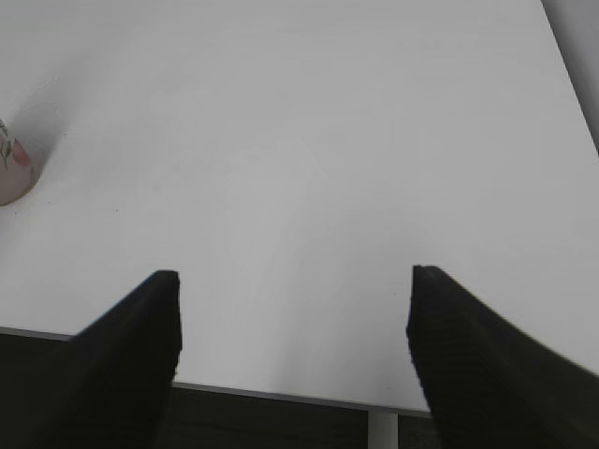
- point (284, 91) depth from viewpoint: 51.4 cm
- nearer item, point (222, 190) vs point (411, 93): Point (222, 190)
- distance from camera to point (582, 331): 36.1 cm
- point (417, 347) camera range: 11.4 cm
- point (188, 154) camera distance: 45.7 cm
